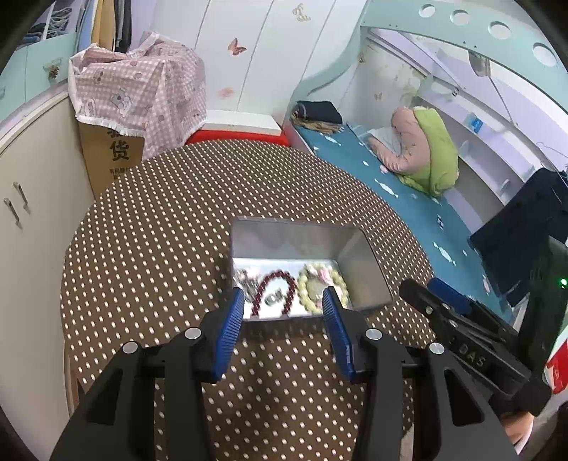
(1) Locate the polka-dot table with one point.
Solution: (149,220)
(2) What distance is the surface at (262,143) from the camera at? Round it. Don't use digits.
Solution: Forty-five centimetres.
